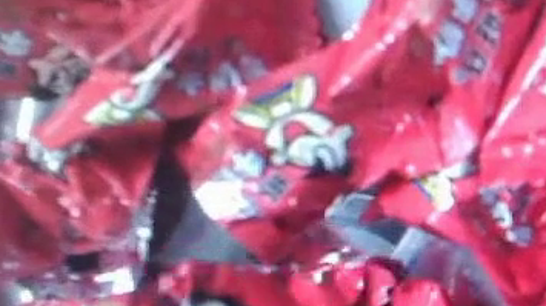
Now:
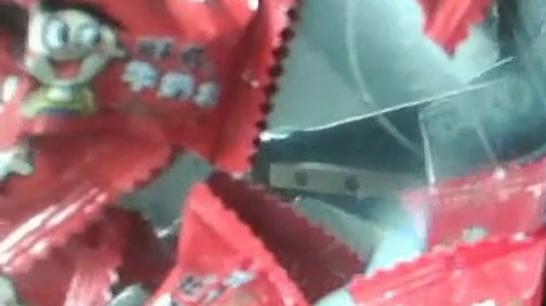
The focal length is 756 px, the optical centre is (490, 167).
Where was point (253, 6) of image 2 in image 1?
[359, 286]
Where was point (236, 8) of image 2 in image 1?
[345, 288]
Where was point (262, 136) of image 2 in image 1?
out of view
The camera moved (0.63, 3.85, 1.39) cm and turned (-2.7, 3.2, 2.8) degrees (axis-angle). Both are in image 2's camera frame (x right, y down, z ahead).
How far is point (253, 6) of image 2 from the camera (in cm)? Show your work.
Same point in image 1: (359, 286)
Lens distortion: small
Without the rotation = (359, 286) rotated by (2.7, -3.2, -2.8) degrees = (321, 258)
Disparity in y = 258 - 6 = 252 px
Pixels from centre = 258 - 167 = 91 px
Depth = (focal length * move down - pixels from centre * move ahead) / disparity = (756 * 3.85 - 91 * 1.39) / 252 = (2910.6 - 126.49) / 252 = 2784.11 / 252 = 11.0 cm
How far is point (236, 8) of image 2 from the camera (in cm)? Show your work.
Same point in image 1: (345, 288)
Lens distortion: small
Without the rotation = (345, 288) rotated by (2.7, -3.2, -2.8) degrees = (307, 261)
Disparity in y = 261 - 8 = 253 px
Pixels from centre = 261 - 167 = 94 px
Depth = (focal length * move down - pixels from centre * move ahead) / disparity = (756 * 3.85 - 94 * 1.39) / 253 = (2910.6 - 130.66) / 253 = 2779.94 / 253 = 11.0 cm
